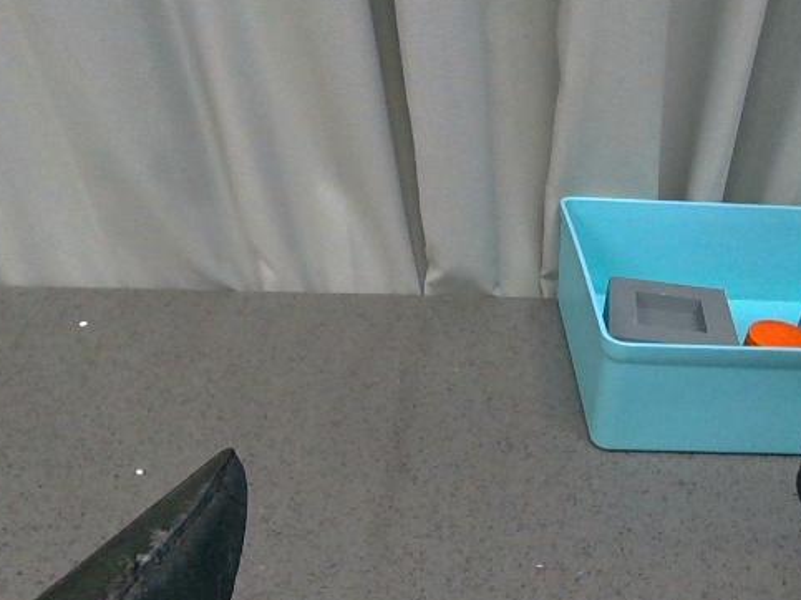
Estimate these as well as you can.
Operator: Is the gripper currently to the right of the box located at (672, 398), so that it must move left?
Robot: No.
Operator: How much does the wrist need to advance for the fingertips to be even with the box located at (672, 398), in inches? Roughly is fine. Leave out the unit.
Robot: 11
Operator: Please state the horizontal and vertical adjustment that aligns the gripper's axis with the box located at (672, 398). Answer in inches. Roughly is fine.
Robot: right: 5, then down: 7
